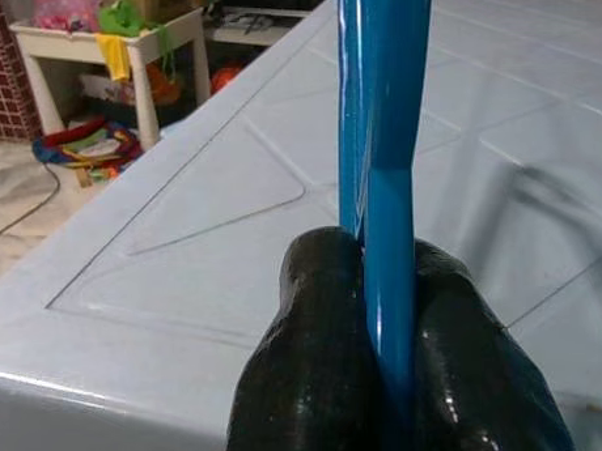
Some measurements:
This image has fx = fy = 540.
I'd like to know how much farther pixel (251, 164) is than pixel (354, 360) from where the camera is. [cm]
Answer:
21.4 centimetres
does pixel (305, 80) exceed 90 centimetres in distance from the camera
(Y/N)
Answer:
N
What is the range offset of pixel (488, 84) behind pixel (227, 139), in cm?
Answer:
9.5 centimetres
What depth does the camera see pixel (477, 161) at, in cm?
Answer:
28.3 centimetres
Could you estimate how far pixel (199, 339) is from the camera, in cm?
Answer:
17.1 centimetres
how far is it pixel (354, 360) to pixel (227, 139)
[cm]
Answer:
25.3 centimetres
